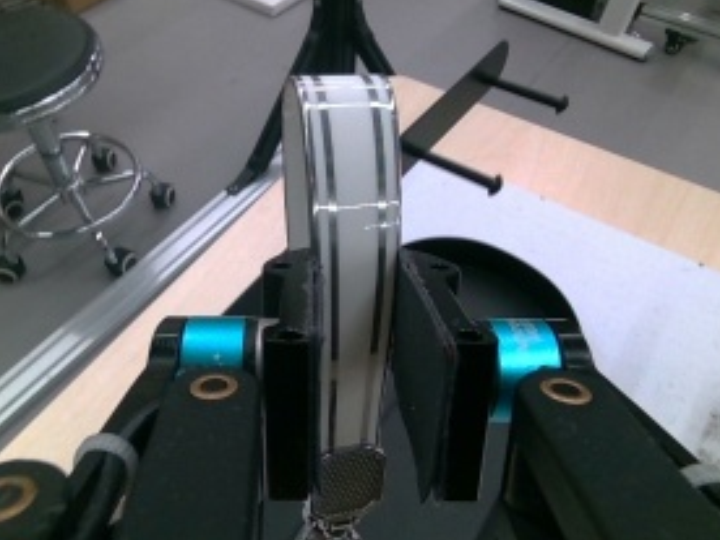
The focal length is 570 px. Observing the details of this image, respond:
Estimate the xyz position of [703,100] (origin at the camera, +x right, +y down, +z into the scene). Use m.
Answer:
(0.980, -0.489, 1.735)

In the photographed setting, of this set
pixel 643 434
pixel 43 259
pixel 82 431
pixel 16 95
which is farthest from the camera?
pixel 43 259

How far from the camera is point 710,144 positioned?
1613mm

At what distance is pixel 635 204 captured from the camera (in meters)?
0.530

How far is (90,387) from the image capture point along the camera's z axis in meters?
0.381

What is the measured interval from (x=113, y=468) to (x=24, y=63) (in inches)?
41.57

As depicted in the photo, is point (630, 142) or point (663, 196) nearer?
point (663, 196)

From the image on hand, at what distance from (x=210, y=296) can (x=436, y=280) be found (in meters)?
0.362

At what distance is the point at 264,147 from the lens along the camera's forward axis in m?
1.346

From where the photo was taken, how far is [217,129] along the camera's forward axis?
1502mm

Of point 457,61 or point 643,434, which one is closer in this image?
point 643,434

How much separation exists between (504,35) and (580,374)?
203.8 centimetres

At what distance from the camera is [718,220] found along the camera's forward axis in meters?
0.525

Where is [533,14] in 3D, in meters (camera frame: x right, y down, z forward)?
(0.574, -0.859, 1.965)

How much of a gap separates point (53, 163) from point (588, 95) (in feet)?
4.791

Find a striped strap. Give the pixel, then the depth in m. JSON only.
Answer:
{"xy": [340, 264], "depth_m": 0.107}

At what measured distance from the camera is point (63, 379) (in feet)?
3.370

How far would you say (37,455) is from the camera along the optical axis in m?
0.348
